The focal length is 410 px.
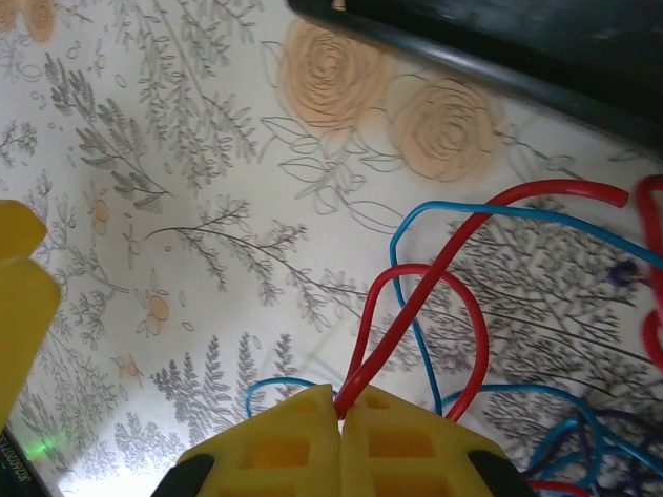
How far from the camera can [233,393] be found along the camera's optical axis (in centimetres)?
16.8

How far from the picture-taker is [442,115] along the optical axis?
0.110 meters

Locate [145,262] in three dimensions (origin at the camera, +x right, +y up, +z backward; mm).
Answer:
(-84, -6, -186)

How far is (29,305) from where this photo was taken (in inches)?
3.99

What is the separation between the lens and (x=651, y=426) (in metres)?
0.095

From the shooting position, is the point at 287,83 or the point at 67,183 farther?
the point at 67,183

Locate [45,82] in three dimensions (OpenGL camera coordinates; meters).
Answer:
(-0.146, 0.085, -0.209)

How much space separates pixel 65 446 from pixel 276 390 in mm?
189

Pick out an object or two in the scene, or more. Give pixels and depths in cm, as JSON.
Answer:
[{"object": "green light", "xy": [37, 450], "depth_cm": 27.7}]

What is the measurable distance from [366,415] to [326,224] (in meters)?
0.071

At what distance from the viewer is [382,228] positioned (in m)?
0.124

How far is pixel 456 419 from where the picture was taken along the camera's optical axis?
0.377 feet

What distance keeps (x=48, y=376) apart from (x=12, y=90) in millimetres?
169

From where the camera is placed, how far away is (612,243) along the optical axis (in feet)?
0.306

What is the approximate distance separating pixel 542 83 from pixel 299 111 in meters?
0.080

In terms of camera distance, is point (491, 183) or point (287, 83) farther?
point (287, 83)

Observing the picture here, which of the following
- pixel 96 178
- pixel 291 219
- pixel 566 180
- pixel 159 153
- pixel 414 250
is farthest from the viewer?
pixel 96 178

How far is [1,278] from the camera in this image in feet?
0.315
